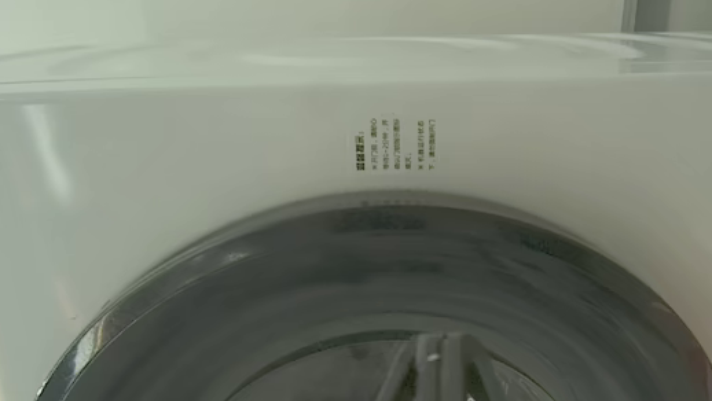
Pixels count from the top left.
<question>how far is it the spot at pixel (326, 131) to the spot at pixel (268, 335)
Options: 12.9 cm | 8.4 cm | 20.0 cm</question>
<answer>12.9 cm</answer>
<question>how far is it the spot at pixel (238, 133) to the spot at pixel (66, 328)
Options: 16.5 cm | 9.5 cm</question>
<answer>16.5 cm</answer>
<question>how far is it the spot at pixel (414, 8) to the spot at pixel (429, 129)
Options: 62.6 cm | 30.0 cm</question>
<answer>62.6 cm</answer>
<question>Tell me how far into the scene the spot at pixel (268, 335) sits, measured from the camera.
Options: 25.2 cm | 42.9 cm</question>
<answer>42.9 cm</answer>
